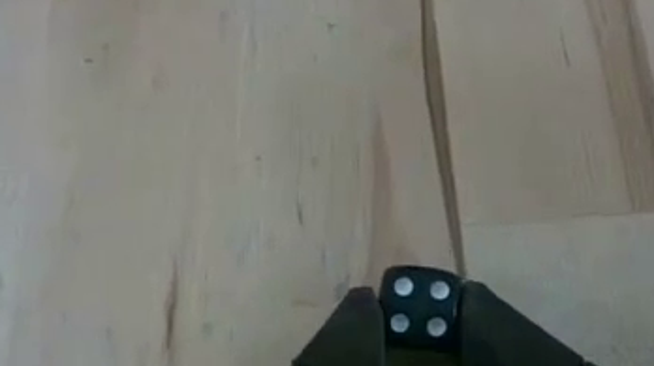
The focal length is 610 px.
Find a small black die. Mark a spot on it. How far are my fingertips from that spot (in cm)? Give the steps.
Where the fingertips would meet: at (422, 308), depth ≈ 11.0 cm
Small black die: at (421, 310), depth ≈ 10.1 cm
Ahead = object depth − fingertip depth = 10.1 − 11.0 = -0.9 cm
Right of the fingertips ≈ -0.1 cm
Down from the fingertips ≈ -0.1 cm
Total distance = √(ahead² + right² + down²) = √((-0.9)² + (-0.1)² + (-0.1)²) = 0.9 cm
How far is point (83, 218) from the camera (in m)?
0.123
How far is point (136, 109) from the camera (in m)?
0.130
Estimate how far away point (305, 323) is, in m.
0.113
